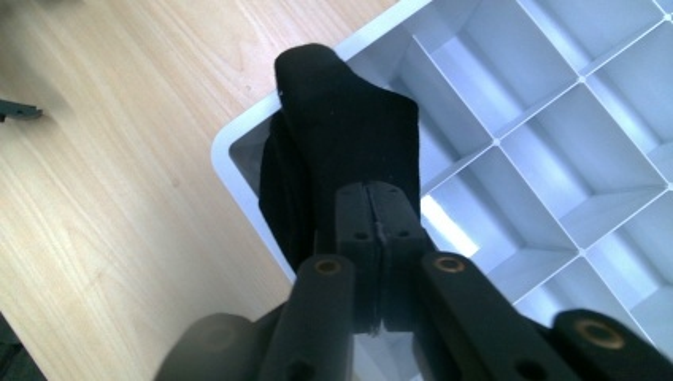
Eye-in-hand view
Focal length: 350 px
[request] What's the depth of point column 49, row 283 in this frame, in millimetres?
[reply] approximately 241 millimetres
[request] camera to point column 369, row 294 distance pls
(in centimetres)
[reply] approximately 7.8 centimetres
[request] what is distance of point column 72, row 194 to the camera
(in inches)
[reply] approximately 9.6 inches
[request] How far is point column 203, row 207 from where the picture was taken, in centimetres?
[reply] approximately 24.2 centimetres
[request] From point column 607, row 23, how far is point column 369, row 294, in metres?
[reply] approximately 0.254 metres
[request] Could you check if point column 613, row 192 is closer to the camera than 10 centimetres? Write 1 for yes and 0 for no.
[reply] 0
